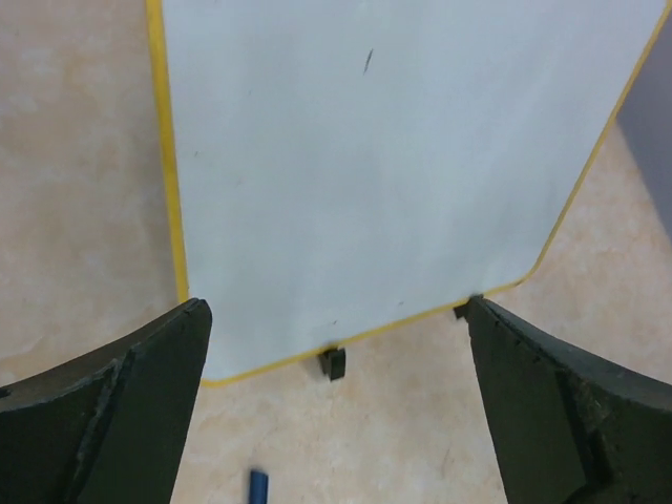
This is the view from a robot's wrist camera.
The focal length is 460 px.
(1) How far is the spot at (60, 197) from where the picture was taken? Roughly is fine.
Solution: The spot at (60, 197) appears at a camera distance of 34 centimetres.
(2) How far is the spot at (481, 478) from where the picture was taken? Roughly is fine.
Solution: The spot at (481, 478) appears at a camera distance of 41 centimetres.
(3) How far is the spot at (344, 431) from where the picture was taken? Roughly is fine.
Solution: The spot at (344, 431) appears at a camera distance of 37 centimetres.
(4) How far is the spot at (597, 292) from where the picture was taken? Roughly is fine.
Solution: The spot at (597, 292) appears at a camera distance of 55 centimetres.
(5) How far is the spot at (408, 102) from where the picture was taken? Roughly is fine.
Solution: The spot at (408, 102) appears at a camera distance of 25 centimetres.
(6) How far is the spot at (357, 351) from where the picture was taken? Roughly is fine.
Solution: The spot at (357, 351) appears at a camera distance of 40 centimetres.
